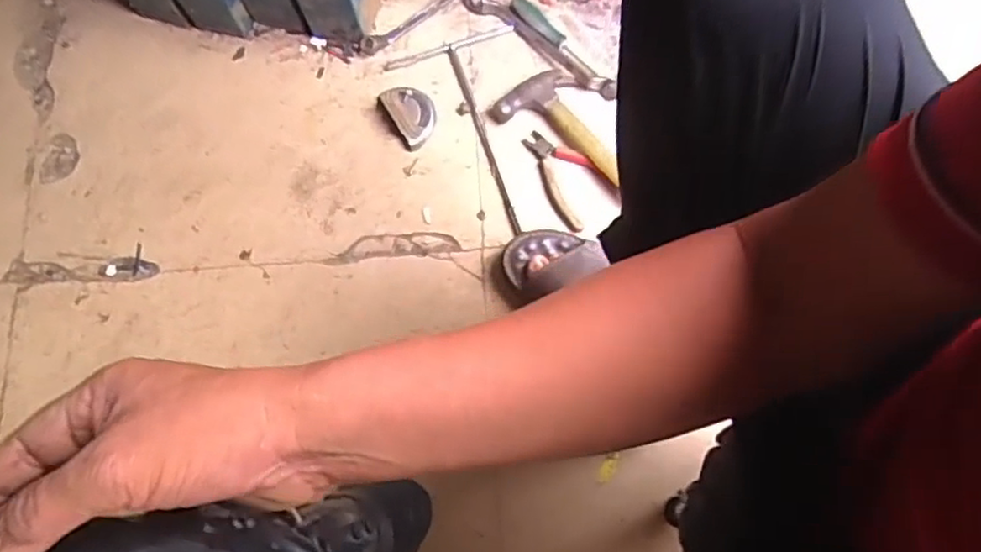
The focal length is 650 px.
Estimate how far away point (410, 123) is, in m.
0.878
